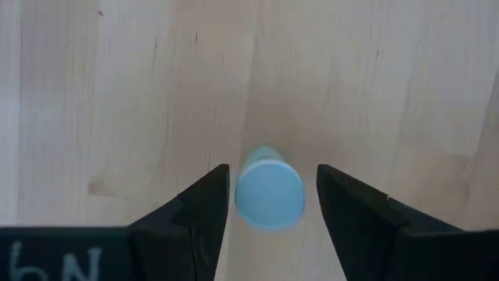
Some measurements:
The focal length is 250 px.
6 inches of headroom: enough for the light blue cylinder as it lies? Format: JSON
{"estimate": true}
